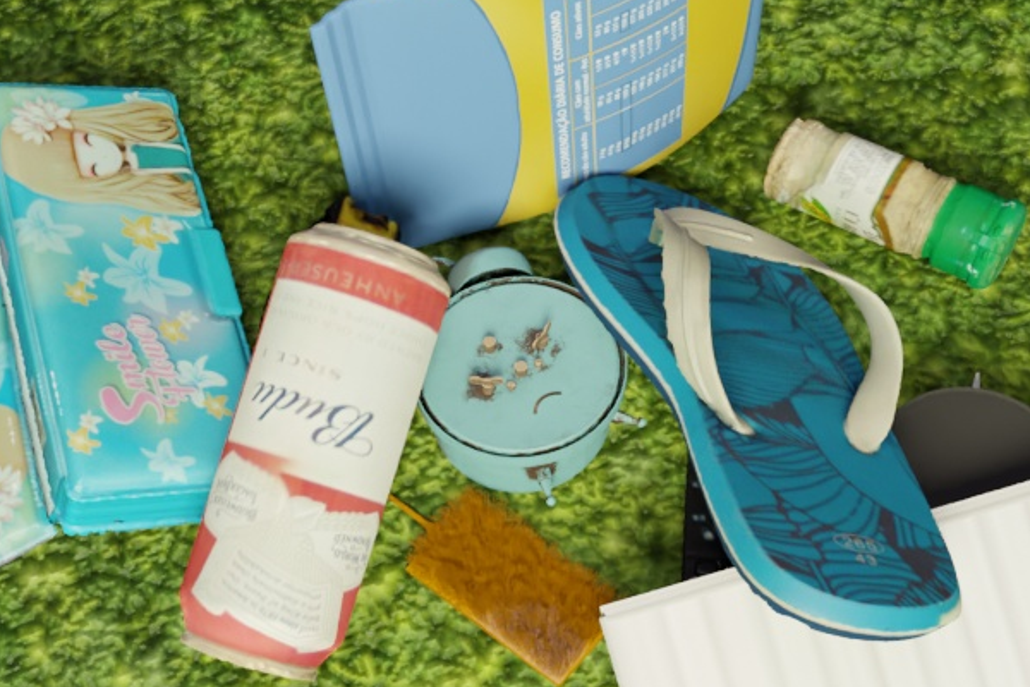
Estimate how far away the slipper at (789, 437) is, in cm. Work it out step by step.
Opposite edges: (634, 177), (894, 639)
Actual size across the view ≈ 20.4 cm
Size in the image = √((894 − 634)² + (639 − 177)²) = 530 px
Focal length ≈ 1580 px
Distance = focal length × actual size / size in the image = 1580 × 20.4 / 530 = 60.8 cm
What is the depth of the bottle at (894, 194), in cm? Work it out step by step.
Opposite edges: (775, 148), (1011, 253)
Actual size across the view ≈ 11.5 cm
Size in the image = √((1011 − 775)² + (253 − 148)²) = 258 px
Distance = focal length × actual size / size in the image = 1580 × 11.5 / 258 = 70.4 cm
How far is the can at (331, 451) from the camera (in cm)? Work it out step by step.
Opposite edges: (380, 235), (244, 668)
Actual size across the view ≈ 17.6 cm
Size in the image = √((380 − 244)² + (668 − 235)²) = 454 px
Distance = focal length × actual size / size in the image = 1580 × 17.6 / 454 = 61.3 cm
